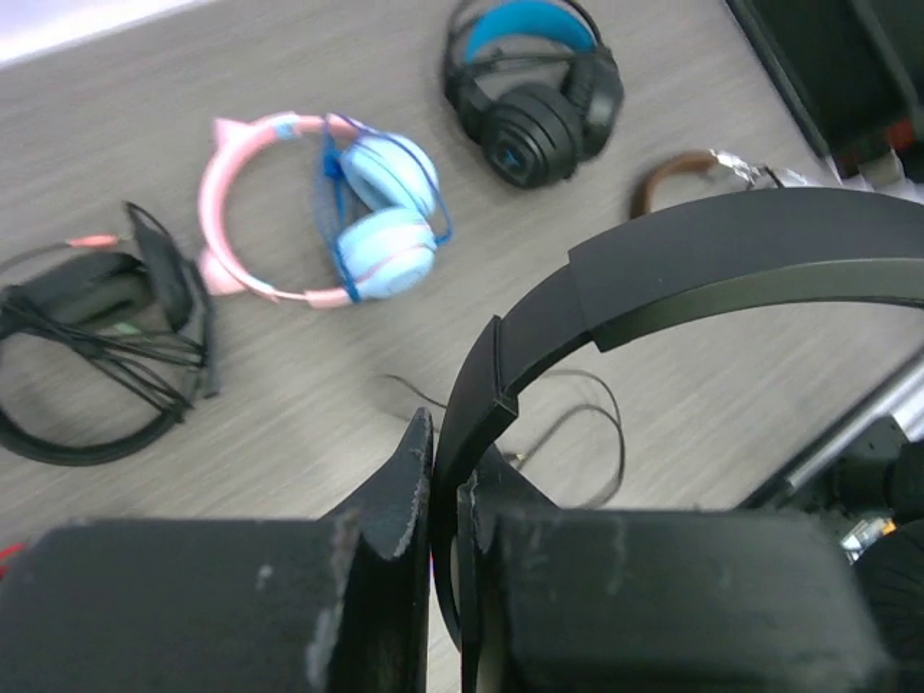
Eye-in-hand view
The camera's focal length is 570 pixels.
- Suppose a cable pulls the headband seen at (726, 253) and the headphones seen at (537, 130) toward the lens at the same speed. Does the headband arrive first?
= yes
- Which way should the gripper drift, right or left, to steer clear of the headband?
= left
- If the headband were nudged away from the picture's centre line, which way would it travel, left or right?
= right
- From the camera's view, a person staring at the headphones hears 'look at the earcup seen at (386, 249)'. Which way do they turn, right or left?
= left
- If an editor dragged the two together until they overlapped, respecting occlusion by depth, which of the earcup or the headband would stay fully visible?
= the headband
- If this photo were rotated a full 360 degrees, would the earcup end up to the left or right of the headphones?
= left
